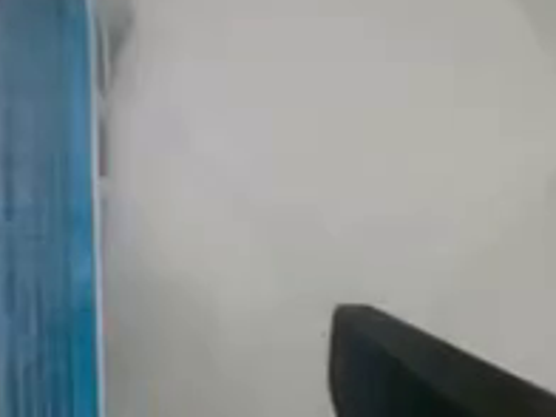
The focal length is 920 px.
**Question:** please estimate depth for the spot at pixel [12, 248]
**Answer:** roughly 17.3 cm

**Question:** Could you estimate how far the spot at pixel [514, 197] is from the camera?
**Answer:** roughly 23.1 cm

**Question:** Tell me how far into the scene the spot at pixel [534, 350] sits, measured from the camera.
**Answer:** roughly 22.8 cm

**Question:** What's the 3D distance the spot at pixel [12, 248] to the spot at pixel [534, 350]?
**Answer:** roughly 12.3 cm

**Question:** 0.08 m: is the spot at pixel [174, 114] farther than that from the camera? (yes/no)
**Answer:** yes

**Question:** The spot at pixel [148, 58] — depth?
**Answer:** roughly 20.7 cm

